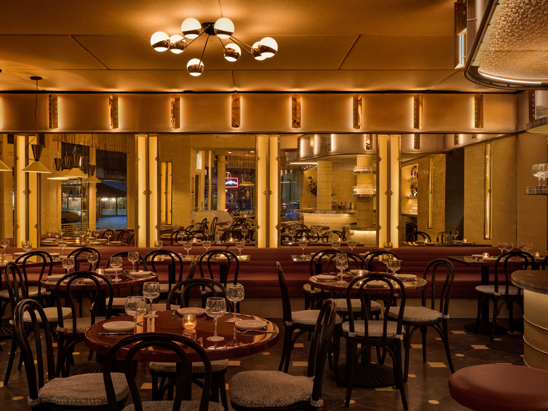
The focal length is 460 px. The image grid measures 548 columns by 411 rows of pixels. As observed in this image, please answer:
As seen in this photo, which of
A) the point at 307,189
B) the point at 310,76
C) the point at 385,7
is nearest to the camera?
the point at 385,7

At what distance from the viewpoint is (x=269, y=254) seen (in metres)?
7.24

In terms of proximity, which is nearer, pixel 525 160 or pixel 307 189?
pixel 525 160

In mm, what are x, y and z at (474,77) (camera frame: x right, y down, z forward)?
(1762, -1126, 4091)

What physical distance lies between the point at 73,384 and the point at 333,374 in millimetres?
2444

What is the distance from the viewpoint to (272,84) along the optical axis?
703 cm

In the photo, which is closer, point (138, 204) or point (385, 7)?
point (385, 7)

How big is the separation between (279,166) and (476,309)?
3.68 metres

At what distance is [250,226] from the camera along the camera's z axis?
27.2 ft

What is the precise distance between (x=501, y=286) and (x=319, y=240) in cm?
322

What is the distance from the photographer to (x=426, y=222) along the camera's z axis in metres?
11.4

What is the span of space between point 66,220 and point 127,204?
4.42ft

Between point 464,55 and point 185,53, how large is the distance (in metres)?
3.20

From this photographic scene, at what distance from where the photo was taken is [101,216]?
8.68 metres

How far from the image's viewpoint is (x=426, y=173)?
11379mm

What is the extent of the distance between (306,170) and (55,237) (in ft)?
15.1

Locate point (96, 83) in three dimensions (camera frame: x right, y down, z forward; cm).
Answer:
(-272, -187, 695)

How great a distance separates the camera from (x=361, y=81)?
6.91m

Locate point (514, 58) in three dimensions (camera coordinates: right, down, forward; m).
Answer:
(1.90, -1.17, 3.71)

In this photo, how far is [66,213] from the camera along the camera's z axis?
28.3 ft

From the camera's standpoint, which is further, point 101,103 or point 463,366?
point 101,103

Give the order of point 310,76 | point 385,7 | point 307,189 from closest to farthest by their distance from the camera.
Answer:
1. point 385,7
2. point 310,76
3. point 307,189

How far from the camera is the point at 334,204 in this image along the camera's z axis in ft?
33.4
